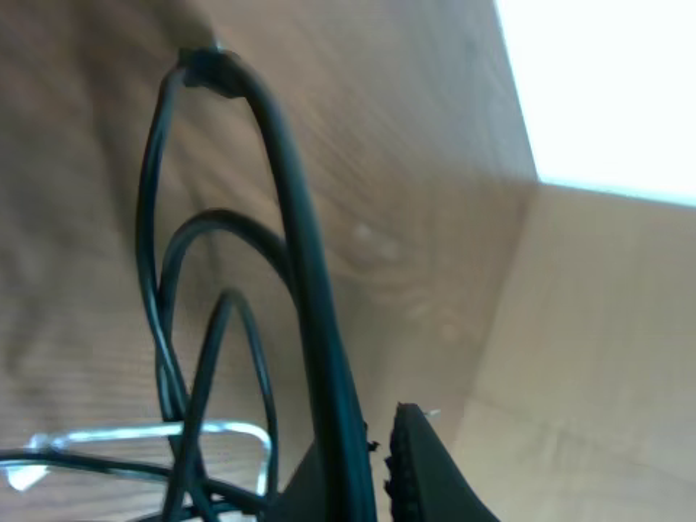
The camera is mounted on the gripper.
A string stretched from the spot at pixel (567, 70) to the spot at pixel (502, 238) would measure 11 inches.
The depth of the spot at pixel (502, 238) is 29 inches.
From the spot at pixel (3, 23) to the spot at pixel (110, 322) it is 5 inches.
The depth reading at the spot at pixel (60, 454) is 8 inches.
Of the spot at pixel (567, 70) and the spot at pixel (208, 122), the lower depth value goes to the spot at pixel (208, 122).
